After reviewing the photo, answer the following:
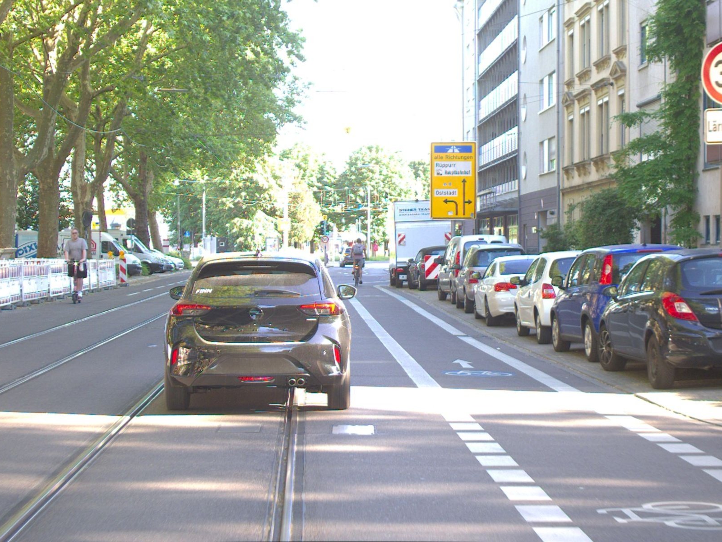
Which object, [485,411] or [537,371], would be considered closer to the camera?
[485,411]

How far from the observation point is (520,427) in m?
12.9

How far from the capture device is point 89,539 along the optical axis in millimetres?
8019

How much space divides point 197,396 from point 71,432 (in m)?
1.53

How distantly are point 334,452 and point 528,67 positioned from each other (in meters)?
68.4

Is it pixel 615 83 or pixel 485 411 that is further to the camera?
pixel 615 83

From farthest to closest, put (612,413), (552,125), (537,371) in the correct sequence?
(552,125) → (537,371) → (612,413)

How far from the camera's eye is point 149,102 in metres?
76.4

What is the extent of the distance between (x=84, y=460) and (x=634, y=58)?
4331 cm

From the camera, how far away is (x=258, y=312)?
13.2 meters

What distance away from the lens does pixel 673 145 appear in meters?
41.4

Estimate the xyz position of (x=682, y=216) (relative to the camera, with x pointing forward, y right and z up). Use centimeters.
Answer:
(4463, 926, 156)

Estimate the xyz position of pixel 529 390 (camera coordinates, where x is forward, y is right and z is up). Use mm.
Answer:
(16344, 1774, -1257)

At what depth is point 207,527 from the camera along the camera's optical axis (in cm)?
831

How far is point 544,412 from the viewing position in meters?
14.1

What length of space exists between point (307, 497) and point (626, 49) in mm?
45836

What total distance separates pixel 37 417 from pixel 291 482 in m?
4.23

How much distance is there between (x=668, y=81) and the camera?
46.6m

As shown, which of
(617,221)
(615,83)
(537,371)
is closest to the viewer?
(537,371)

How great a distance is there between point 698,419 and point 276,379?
149 inches

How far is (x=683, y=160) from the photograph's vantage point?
40.9 metres

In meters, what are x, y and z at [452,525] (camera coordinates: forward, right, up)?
(8.37, 0.50, -1.37)

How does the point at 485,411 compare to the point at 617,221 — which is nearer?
the point at 485,411
